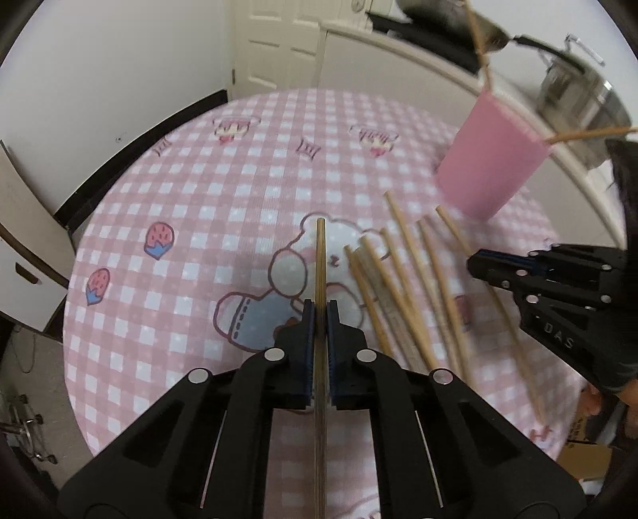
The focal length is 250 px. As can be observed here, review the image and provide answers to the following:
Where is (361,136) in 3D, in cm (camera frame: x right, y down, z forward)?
(4.3, -11.5, 24.0)

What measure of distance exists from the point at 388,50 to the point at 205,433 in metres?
0.54

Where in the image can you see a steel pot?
(578, 100)

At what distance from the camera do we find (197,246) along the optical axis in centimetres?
15.5

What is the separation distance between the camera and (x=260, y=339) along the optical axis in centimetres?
13.2

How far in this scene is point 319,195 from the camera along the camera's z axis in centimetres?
19.1

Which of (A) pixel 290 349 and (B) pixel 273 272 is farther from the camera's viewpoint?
(B) pixel 273 272

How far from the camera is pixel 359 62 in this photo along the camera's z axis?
1.311 ft

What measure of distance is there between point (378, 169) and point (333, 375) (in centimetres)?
18.9

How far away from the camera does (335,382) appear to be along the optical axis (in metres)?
0.07

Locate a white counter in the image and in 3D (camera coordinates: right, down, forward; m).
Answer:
(399, 52), at (0.146, -0.362, 0.341)

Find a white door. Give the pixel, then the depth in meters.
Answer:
[279,40], 0.892 meters

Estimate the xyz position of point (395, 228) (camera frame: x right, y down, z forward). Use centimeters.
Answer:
(5.8, -1.3, 18.5)

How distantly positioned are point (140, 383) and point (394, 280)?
0.599ft

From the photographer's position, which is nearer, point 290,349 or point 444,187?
point 290,349

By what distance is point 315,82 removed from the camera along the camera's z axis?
49.5cm

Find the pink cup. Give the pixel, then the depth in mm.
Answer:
(491, 156), 153 mm

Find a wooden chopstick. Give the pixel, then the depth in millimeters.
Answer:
(320,256), 151 millimeters

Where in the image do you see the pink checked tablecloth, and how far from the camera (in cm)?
(199,180), 18.3 cm

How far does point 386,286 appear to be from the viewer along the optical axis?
0.16m

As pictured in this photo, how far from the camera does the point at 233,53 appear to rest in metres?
1.07

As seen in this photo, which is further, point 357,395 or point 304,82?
point 304,82

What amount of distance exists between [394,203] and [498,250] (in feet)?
0.38
